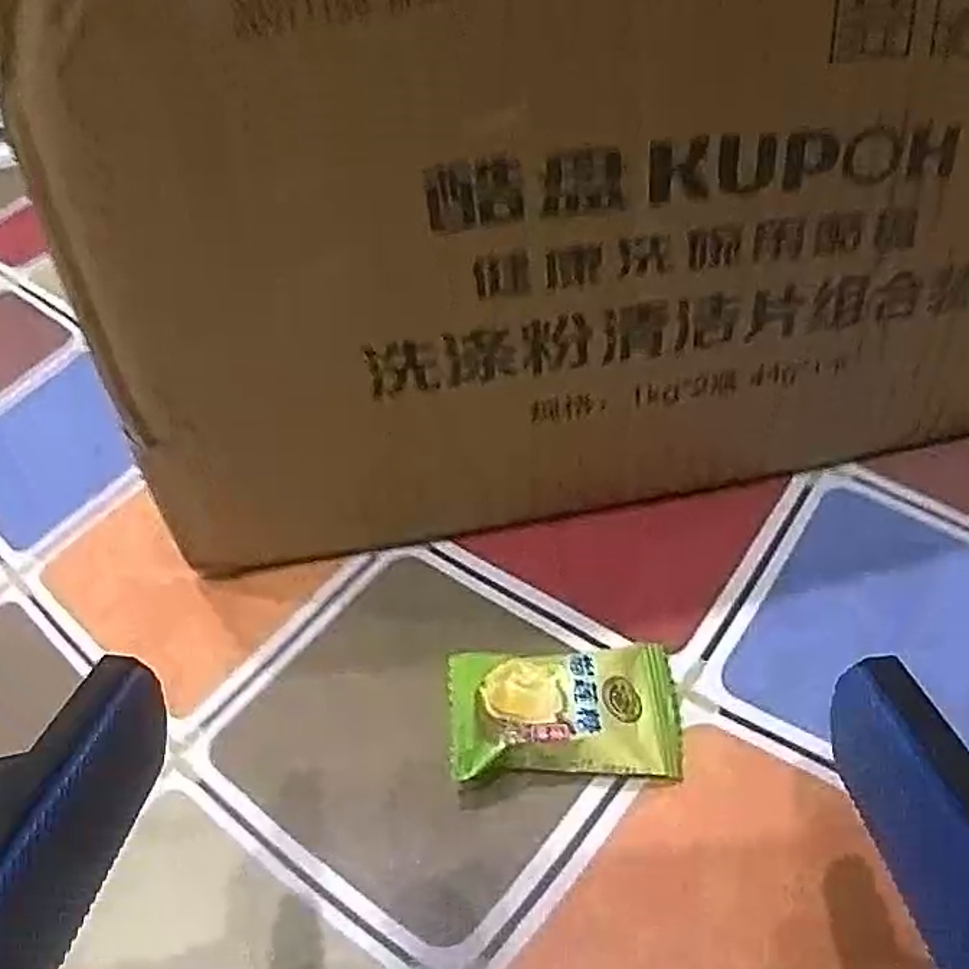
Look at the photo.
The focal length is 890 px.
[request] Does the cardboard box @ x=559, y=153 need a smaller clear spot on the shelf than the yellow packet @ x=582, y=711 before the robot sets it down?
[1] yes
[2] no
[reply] 2
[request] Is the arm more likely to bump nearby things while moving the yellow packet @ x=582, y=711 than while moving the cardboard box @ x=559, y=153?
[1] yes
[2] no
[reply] 2
